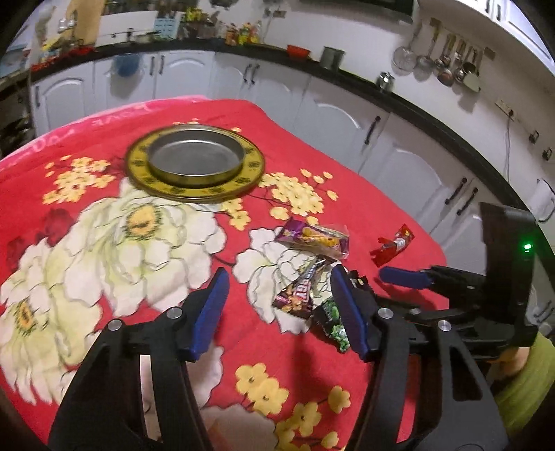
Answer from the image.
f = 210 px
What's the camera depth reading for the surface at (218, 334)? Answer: about 14 cm
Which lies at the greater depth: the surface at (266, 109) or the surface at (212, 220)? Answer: the surface at (266, 109)
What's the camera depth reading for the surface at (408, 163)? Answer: about 67 cm
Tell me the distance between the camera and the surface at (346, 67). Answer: about 110 cm
